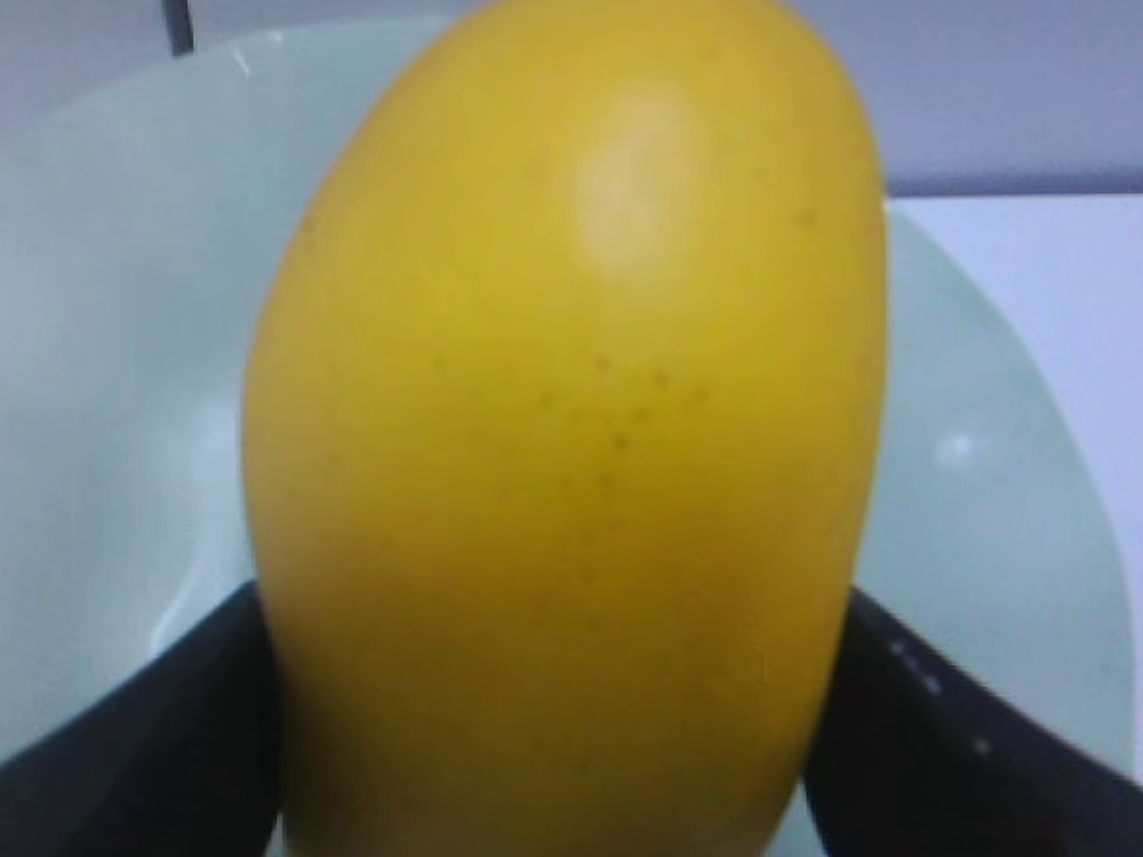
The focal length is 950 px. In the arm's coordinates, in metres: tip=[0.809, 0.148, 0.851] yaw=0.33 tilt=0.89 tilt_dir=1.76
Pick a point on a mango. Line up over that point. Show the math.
Mango: pixel (561, 430)
Going straight down, the gripper lands at: (541, 643)
Gap right in the picture ≈ -0.009 m, ignoring height (the point only appears right of the landing spot because of the viewpoint)
Gap up in the picture ≈ 0.003 m
Picture right, in the arm's axes = (cos(yaw), sin(yaw)) = (cos(0.33), sin(0.33)) = (0.946, 0.324)
Picture up, in the arm's axes = (-sin(yaw), cos(yaw)) = (-0.324, 0.946)
Move = gap right * picture right + gap up * picture up = -0.009 * (0.946, 0.324) + 0.003 * (-0.324, 0.946) = (-0.009, 0.000) m
New position = tip + move = (0.809, 0.148) + (-0.009, 0.000) = (0.800, 0.148) m
Length of the move = sqrt((-0.009)^2 + 0.000^2) = 0.009 m
Lined up already (within 0.02 m)? 0.009 < 0.02, so yes
